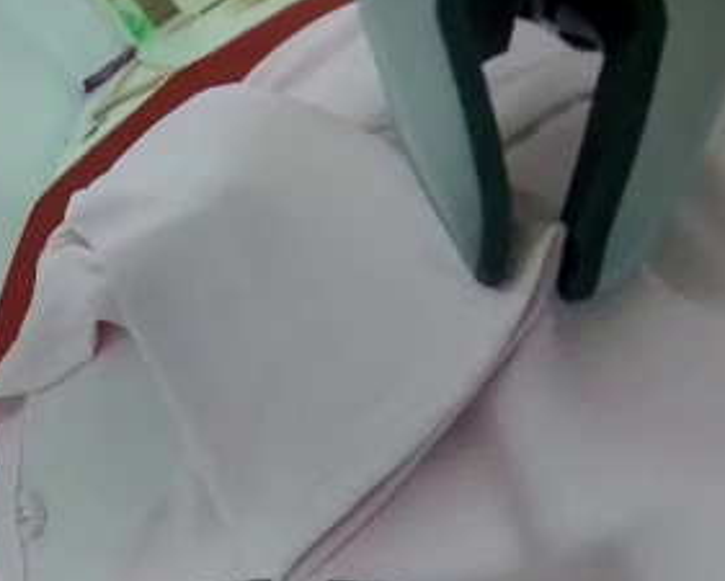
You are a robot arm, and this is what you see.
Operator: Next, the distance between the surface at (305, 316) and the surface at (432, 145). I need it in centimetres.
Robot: About 7.4 centimetres, straight-line.
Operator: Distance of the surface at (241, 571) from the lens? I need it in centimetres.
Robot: The surface at (241, 571) sits about 10.1 centimetres away.
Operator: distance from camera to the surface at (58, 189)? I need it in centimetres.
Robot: 46.9 centimetres from the camera.
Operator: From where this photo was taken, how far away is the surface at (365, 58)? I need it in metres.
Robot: Maybe 0.254 metres.
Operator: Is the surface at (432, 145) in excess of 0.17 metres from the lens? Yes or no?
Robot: No
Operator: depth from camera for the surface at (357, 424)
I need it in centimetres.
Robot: Its depth is about 12.0 centimetres.
